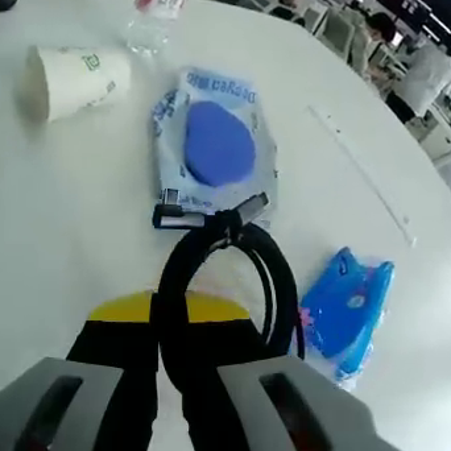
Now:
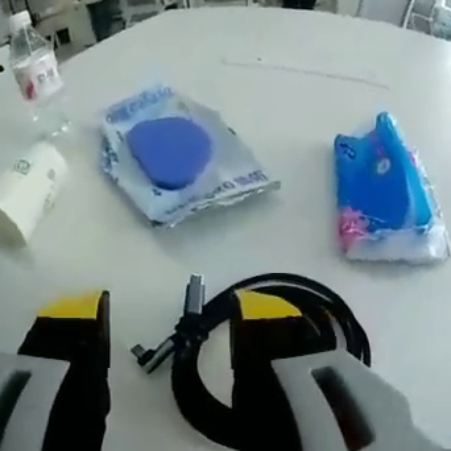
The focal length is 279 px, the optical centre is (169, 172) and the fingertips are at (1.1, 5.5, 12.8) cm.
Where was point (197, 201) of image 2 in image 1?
[208, 207]
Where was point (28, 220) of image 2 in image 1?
[60, 110]
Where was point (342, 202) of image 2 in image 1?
[305, 303]
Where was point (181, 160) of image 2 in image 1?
[219, 161]
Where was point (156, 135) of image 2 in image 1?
[216, 123]
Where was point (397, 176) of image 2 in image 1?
[359, 317]
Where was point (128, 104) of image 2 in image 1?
[213, 79]
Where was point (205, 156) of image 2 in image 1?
[240, 174]
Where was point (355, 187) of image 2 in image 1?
[323, 300]
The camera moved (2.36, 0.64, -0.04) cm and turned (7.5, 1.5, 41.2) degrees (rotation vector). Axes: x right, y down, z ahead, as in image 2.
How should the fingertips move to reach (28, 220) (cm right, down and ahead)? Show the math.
Same point in image 1: (60, 110)
Lens distortion: too large to triangulate
Estimated depth ≈ 20.6 cm
Right of the camera ≈ -11.5 cm
Down from the camera ≈ 3.9 cm
Offset = (right, down, depth) - fingertips = (-11.5, 3.9, 20.6) - (1.1, 5.5, 12.8) = (-12.6, -1.6, 7.8) cm
If I closed now, would that point be between the fingertips? no
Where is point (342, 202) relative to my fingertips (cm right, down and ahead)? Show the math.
Same point in image 1: (305, 303)
Lens distortion: too large to triangulate
Estimated depth ≈ 18.5 cm
Right of the camera ≈ 13.4 cm
Down from the camera ≈ 2.3 cm
Offset = (right, down, depth) - fingertips = (13.4, 2.3, 18.5) - (1.1, 5.5, 12.8) = (12.3, -3.2, 5.7) cm
If I closed now, would that point be between the fingertips? no
